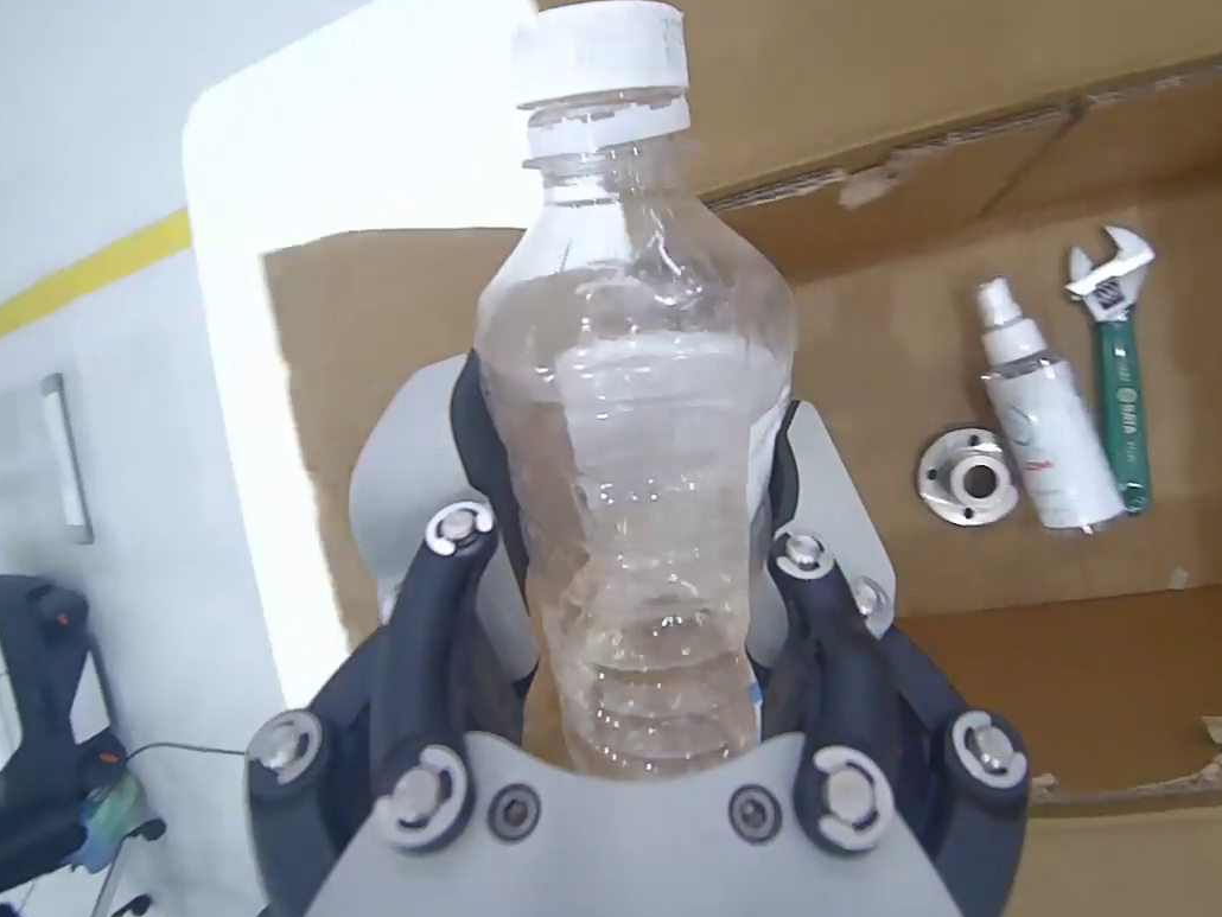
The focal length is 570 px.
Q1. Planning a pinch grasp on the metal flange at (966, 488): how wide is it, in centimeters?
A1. Something like 4.8 centimeters.

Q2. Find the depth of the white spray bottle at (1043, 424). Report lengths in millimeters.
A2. Looks like 285 millimeters.

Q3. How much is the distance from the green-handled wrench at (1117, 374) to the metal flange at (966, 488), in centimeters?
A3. Roughly 9.7 centimeters.

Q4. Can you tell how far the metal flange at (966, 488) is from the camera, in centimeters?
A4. Maybe 31.2 centimeters.

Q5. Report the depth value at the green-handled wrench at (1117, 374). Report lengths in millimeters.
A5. Looks like 290 millimeters.

